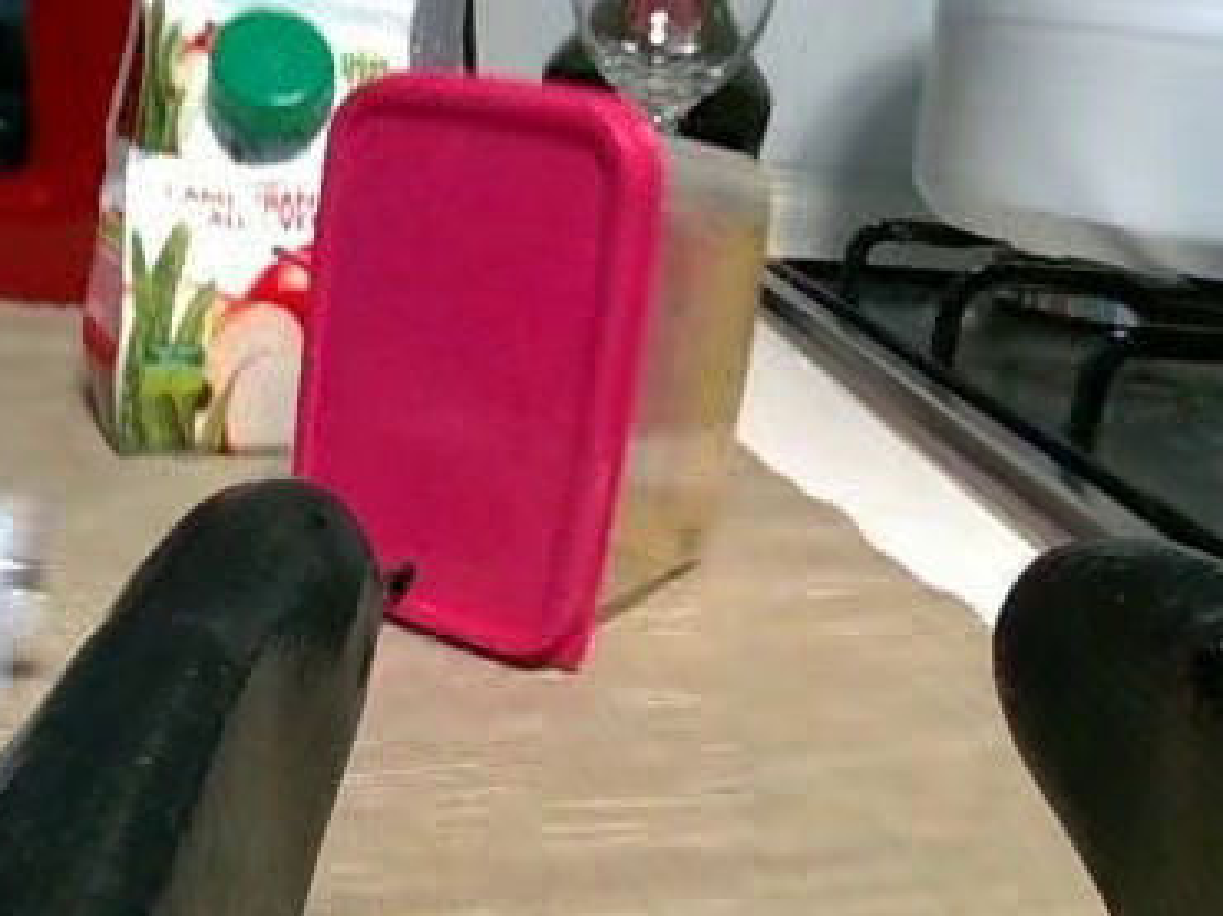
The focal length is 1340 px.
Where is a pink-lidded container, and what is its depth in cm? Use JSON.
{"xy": [533, 302], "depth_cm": 21.2}
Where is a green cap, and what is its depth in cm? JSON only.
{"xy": [276, 71], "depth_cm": 29.2}
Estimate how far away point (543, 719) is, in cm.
20.5
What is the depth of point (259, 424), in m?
0.305
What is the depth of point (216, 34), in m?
0.296
